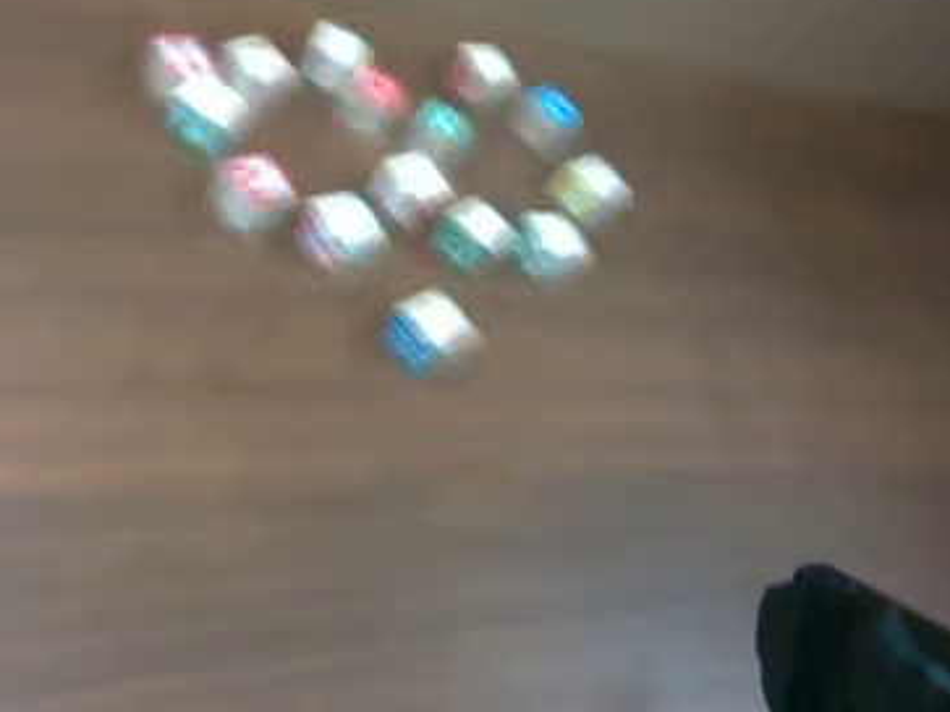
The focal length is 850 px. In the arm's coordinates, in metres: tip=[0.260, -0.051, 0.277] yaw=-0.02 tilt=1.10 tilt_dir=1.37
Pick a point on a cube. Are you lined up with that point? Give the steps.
Cube: pixel (435, 336)
Where the gripper would land if it went straight down: below the image
Offset right in the image ≈ 0.129 m
Offset up in the image ≈ 0.228 m
Image right, in the arm's axes = (cos(yaw), sin(yaw)) = (cos(-0.02), sin(-0.02)) = (1.000, -0.020)
Image up, in the arm's axes = (-sin(yaw), cos(yaw)) = (0.020, 1.000)
Move = offset right × image right + offset up × image up = 0.129 × (1.000, -0.020) + 0.228 × (0.020, 1.000) = (0.134, 0.225) m
Target = tip + move = (0.260, -0.051) + (0.134, 0.225) = (0.394, 0.174) m
Length of the move = √(0.134² + 0.225²) = 0.262 m
Lined up (within 0.02 m)? 0.262 ≥ 0.02, so no
